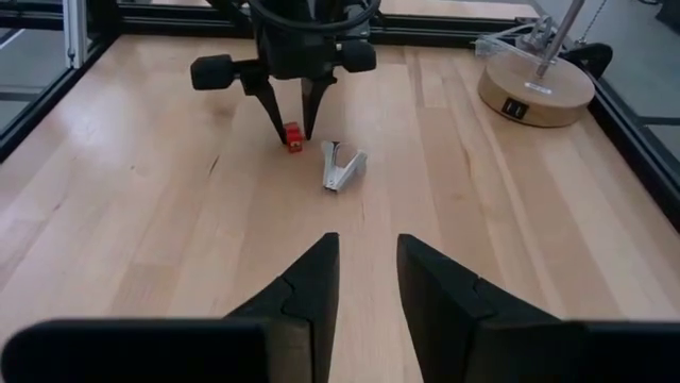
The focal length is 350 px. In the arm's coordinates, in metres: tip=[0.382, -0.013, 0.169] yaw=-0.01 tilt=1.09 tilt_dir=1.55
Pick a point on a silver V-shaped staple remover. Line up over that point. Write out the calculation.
Silver V-shaped staple remover: at (338, 175)
Where the gripper would land: below the picture
Offset right in the picture ≈ -0.007 m
Offset up in the picture ≈ 0.195 m
Picture right, in the arm's axes = (cos(yaw), sin(yaw)) = (cos(-0.01), sin(-0.01)) = (1.000, -0.010)
Picture up, in the arm's axes = (-sin(yaw), cos(yaw)) = (0.010, 1.000)
Move = offset right × picture right + offset up × picture up = -0.007 × (1.000, -0.010) + 0.195 × (0.010, 1.000) = (-0.005, 0.195) m
New position = tip + move = (0.382, -0.013) + (-0.005, 0.195) = (0.377, 0.182) m
Distance to move = √((-0.005)² + 0.195²) = 0.195 m
Lined up already (within 0.02 m)? 0.195 ≥ 0.02, so no
